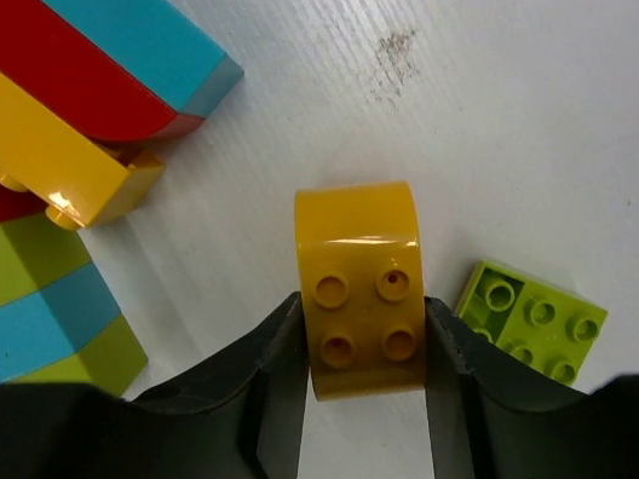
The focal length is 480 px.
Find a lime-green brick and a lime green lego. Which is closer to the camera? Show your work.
Lime-green brick: pixel (29, 253), depth: about 12.2 cm
Lime green lego: pixel (541, 324), depth: about 14.7 cm
Comparison: 12.2 < 14.7
Answer: lime-green brick
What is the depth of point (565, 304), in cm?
14.9
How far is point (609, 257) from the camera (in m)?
0.167
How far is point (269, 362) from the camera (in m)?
0.091
